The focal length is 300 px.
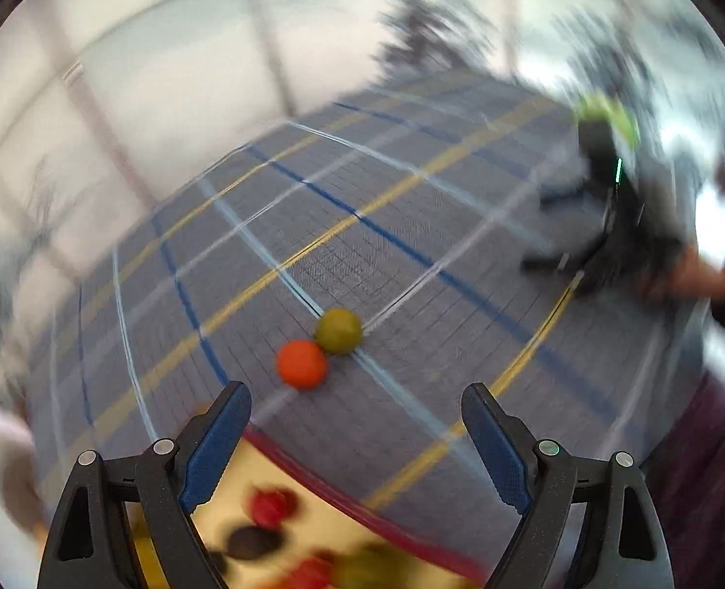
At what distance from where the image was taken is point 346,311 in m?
0.232

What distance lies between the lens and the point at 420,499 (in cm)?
17.2

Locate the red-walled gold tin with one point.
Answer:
[354,509]

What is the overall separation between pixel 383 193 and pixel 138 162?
703 mm

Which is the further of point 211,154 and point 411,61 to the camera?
point 411,61

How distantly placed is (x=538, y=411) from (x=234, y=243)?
1.180 feet

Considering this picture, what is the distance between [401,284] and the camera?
270 millimetres

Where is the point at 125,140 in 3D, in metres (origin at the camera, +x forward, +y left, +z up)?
(0.510, 0.604, 0.404)

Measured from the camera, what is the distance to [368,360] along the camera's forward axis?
0.235m

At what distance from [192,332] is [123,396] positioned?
0.400 feet

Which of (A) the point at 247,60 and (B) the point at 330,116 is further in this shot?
(A) the point at 247,60

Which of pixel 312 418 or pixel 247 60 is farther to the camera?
pixel 247 60

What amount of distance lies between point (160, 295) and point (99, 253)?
724 mm

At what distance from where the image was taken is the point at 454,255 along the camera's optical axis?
28.0cm

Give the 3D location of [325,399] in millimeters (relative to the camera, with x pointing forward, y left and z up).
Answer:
(223, 29, -82)

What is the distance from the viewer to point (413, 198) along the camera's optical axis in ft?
1.088

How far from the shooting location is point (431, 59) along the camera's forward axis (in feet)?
2.646

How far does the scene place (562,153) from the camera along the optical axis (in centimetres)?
36.1

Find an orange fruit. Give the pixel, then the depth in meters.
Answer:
(301, 363), 0.211 meters

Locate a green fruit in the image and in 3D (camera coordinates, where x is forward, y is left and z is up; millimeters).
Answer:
[337,331], at (220, 18, -27)
